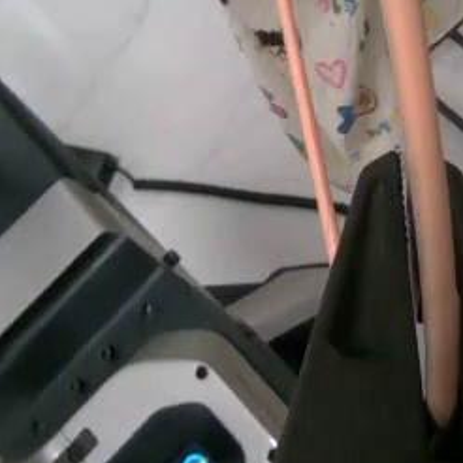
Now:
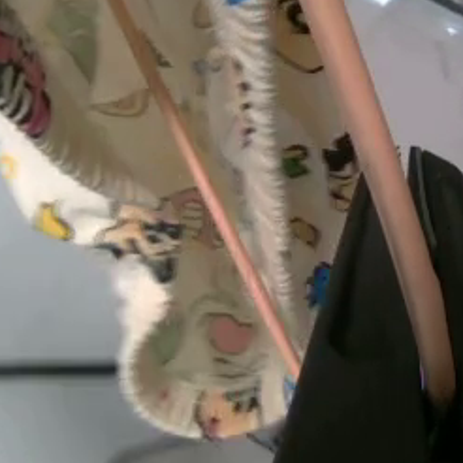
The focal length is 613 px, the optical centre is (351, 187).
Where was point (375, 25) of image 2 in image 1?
out of view
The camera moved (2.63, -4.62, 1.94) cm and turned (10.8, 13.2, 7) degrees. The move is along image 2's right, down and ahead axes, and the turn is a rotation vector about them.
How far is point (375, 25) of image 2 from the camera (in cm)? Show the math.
Same point in image 1: out of view, so can't triangulate
Estimated depth: about 157.0 cm
